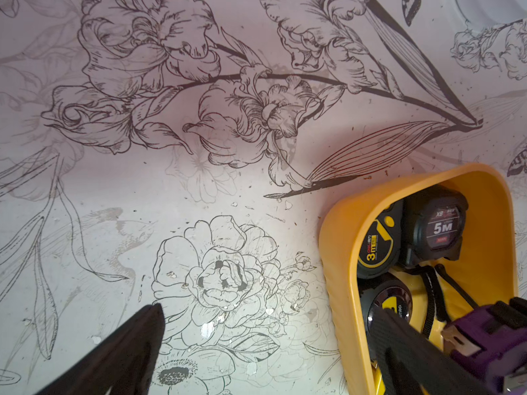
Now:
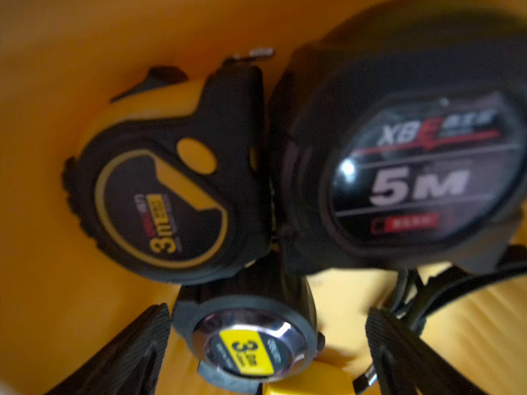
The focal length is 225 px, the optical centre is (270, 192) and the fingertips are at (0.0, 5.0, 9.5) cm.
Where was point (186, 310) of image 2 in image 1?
[370, 292]
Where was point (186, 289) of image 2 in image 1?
[366, 283]
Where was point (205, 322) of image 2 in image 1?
[378, 297]
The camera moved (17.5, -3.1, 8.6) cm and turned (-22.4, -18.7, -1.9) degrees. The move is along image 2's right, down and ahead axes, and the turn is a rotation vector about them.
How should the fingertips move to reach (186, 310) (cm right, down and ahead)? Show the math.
Match in image 1: (370, 292)
Lens distortion: small
With the camera's turn undone = (370, 292) rotated by (22.4, 18.7, 1.9) degrees = (457, 213)
Shift in x = 457 - 186 = 271 px
Pixels from centre = 457 - 270 = 187 px
Depth = (focal length × move right - pixels from centre × move ahead) / shift = (225 × 17.5 - 187 × 8.6) / 271 = (3937.5 - 1608.2) / 271 = 2329.3 / 271 = 8.6 cm
Right of the camera ≈ -3.2 cm
Down from the camera ≈ 4.2 cm
From the fingertips = (right, down, depth) - fingertips = (-3.2, 4.2, 8.6) - (0.0, 5.0, 9.5) = (-3.2, -0.8, -0.9) cm
If I closed now, would that point be between the fingertips? maybe
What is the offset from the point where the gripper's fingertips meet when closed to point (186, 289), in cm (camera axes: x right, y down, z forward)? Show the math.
Match in image 1: (366, 283)
Lens distortion: small
With the camera's turn undone = (366, 283) rotated by (22.4, 18.7, 1.9) degrees = (455, 203)
Shift in x = 455 - 186 = 269 px
Pixels from centre = 455 - 270 = 185 px
Depth = (focal length × move right - pixels from centre × move ahead) / shift = (225 × 17.5 - 185 × 8.6) / 269 = (3937.5 - 1591) / 269 = 2346.5 / 269 = 8.7 cm
Right of the camera ≈ -3.3 cm
Down from the camera ≈ 3.5 cm
From the fingertips = (right, down, depth) - fingertips = (-3.3, 3.5, 8.7) - (0.0, 5.0, 9.5) = (-3.3, -1.5, -0.8) cm
If I closed now, would that point be between the fingertips? maybe
